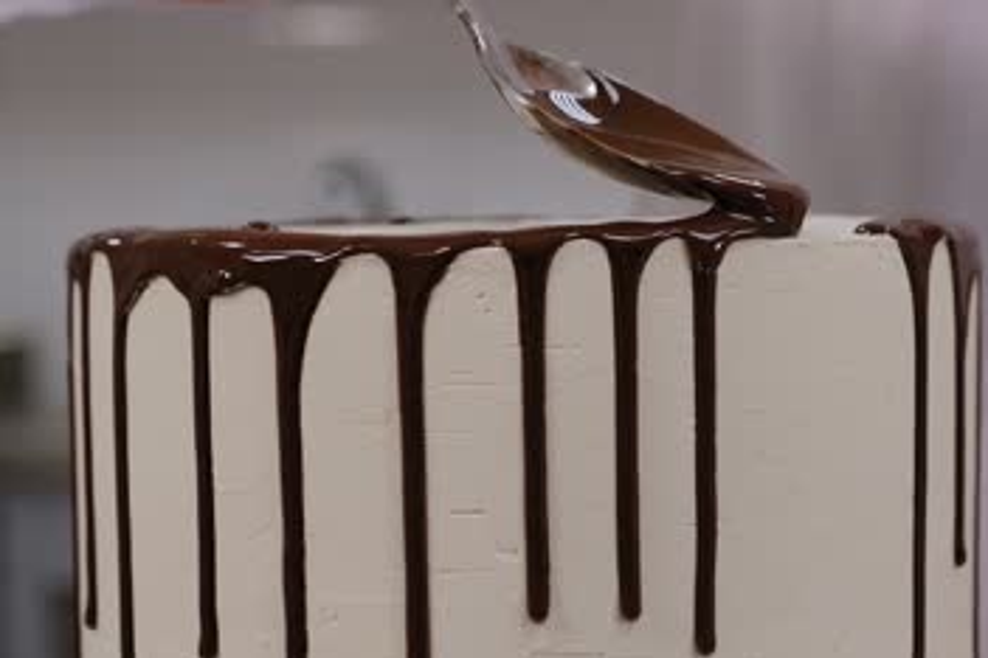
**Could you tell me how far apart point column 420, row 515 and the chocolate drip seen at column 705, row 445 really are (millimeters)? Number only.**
52

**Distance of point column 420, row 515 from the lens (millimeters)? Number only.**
530

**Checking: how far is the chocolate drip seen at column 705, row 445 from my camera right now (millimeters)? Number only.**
538

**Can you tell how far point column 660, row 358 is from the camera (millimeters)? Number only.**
534

